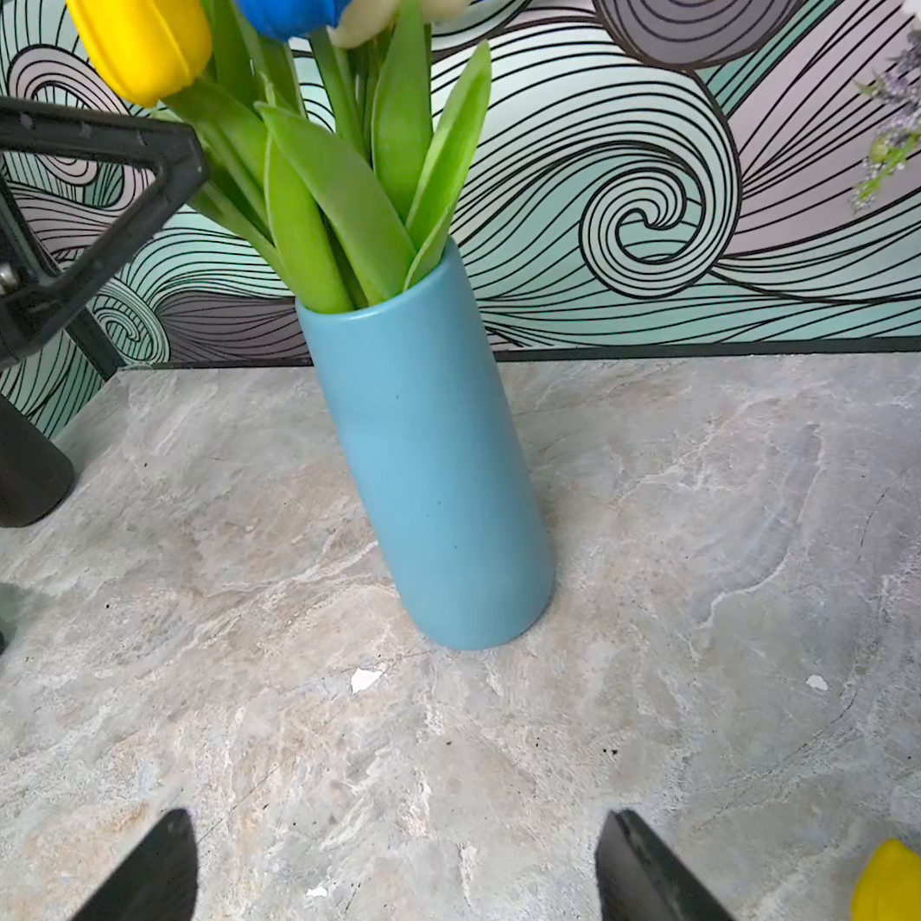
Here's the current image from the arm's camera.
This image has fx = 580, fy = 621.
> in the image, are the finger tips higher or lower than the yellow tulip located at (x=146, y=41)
lower
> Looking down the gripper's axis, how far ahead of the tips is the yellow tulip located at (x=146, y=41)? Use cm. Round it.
13 cm
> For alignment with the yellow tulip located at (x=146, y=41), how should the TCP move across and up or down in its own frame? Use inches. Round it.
3 in to the left, 5 in up
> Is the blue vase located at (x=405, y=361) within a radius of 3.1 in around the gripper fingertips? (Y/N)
N
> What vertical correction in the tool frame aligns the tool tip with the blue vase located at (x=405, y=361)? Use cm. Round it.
3 cm up
